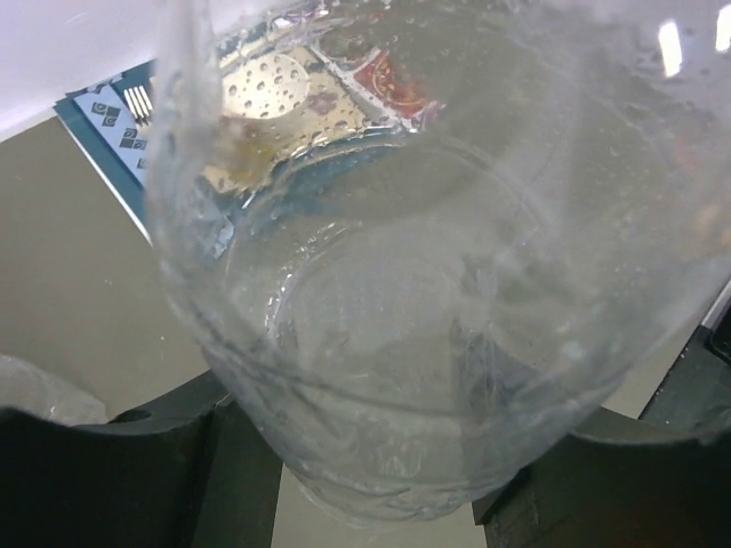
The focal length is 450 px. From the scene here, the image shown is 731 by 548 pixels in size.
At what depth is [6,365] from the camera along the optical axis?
27.9 centimetres

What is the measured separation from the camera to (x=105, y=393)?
399mm

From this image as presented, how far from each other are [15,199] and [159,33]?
0.288 metres

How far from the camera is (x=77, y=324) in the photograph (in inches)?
16.71

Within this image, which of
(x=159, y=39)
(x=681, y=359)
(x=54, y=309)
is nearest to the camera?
(x=54, y=309)

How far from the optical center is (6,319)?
1.382 ft

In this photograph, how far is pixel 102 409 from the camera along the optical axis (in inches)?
15.41

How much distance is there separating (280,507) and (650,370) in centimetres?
38.4

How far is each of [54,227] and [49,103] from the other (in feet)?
0.617

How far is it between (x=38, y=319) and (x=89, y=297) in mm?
48

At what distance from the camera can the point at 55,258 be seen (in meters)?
0.453

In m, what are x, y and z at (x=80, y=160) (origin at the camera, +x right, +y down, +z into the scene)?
(-0.336, -0.132, 0.510)

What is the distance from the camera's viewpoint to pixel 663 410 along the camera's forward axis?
432 millimetres

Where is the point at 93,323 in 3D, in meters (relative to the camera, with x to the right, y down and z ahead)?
(-0.268, 0.047, 0.426)

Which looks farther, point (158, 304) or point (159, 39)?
point (159, 39)

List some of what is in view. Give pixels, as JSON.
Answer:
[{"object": "clear ribbed bottle", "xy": [433, 285]}]

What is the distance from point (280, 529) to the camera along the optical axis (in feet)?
1.192

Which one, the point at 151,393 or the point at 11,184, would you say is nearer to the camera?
the point at 151,393
